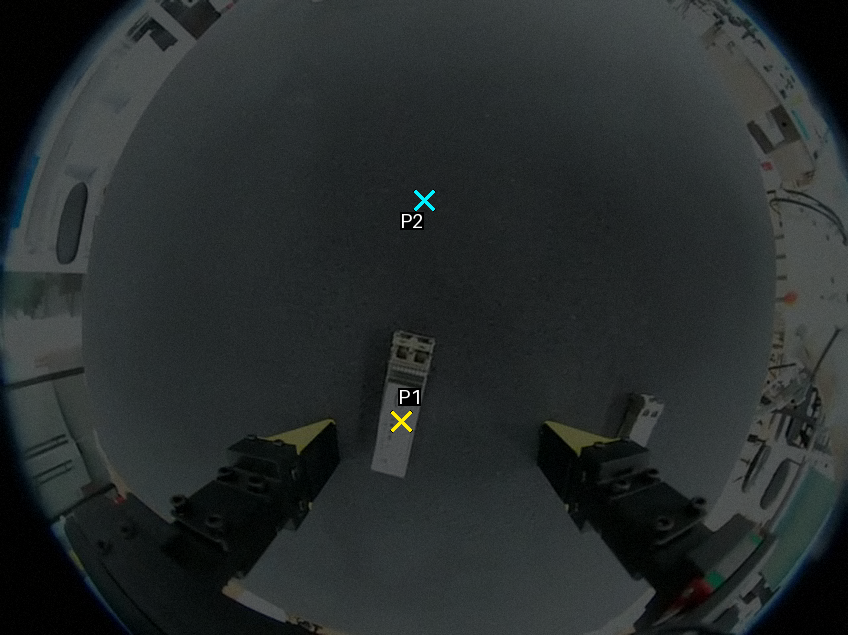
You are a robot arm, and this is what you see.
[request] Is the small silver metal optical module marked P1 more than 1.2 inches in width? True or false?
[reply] false
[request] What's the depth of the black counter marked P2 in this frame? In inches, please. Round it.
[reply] Maybe 4 inches.
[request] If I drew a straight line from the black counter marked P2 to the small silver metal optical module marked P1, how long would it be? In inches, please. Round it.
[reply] Just about 3 inches.
